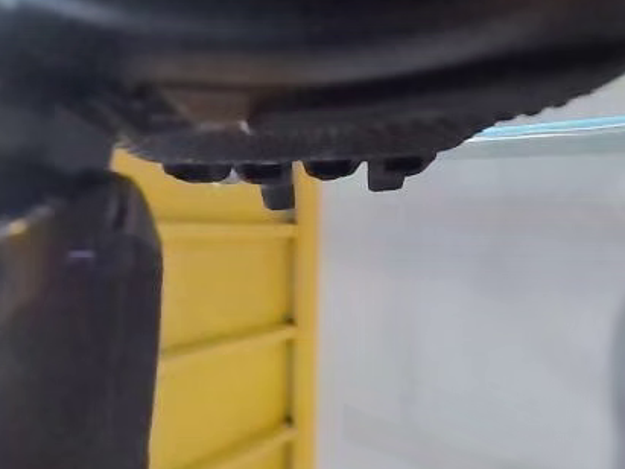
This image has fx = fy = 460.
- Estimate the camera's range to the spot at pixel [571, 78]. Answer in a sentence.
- Seen from the camera, the spot at pixel [571, 78] lies at a depth of 0.068 metres.
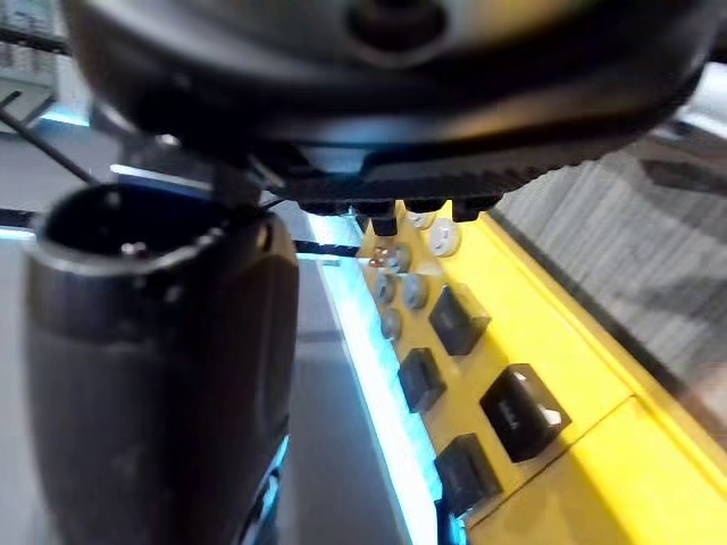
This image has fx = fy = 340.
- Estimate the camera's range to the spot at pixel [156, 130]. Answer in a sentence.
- Seen from the camera, the spot at pixel [156, 130] lies at a depth of 0.055 metres.
